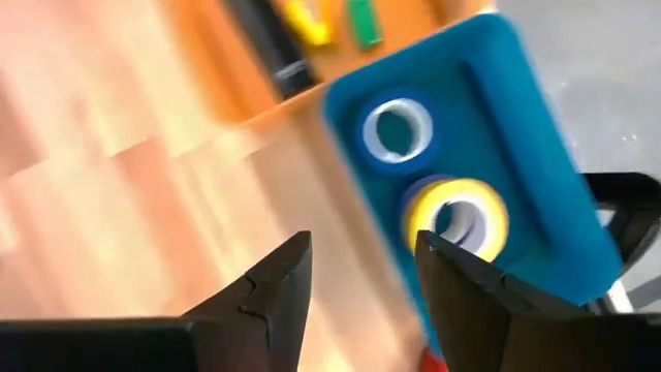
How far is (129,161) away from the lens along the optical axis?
24.8 centimetres

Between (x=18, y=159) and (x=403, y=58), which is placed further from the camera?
(x=18, y=159)

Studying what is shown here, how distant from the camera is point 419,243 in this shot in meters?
0.101

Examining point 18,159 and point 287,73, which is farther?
point 18,159

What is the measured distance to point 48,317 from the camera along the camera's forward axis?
0.247 metres

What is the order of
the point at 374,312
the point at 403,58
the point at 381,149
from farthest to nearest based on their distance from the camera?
the point at 374,312 > the point at 381,149 > the point at 403,58

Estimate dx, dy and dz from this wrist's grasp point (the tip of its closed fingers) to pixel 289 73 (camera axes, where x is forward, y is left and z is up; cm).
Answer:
(10.5, 3.9, 9.0)

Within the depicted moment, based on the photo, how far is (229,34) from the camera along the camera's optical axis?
24.7cm

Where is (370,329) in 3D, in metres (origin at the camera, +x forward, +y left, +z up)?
(0.259, -0.028, -0.110)

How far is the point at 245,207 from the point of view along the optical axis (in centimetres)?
25.3

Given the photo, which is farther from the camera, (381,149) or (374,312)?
(374,312)

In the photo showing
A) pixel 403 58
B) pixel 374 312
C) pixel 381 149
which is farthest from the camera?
pixel 374 312

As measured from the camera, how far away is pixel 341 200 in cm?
25.6

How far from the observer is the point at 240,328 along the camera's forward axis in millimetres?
48

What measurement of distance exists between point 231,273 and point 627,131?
1447 millimetres

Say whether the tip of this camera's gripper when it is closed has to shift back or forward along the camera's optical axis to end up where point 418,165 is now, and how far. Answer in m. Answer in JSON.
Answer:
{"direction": "forward", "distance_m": 0.126}

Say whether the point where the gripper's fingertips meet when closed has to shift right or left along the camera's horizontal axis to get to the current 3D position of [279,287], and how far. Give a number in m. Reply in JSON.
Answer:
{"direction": "left", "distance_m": 0.022}

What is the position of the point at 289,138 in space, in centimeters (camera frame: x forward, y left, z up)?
(25.3, 3.4, 3.6)

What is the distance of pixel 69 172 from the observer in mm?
247

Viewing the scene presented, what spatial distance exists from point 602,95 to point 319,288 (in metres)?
1.357

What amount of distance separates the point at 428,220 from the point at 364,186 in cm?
6.7

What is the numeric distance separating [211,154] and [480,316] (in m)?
0.225

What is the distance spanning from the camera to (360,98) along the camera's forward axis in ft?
0.797

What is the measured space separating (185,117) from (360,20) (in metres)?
0.146

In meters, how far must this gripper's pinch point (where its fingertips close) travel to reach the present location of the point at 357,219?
0.148

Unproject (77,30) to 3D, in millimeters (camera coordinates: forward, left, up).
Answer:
(245, 190, 115)

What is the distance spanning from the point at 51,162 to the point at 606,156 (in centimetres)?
147.7
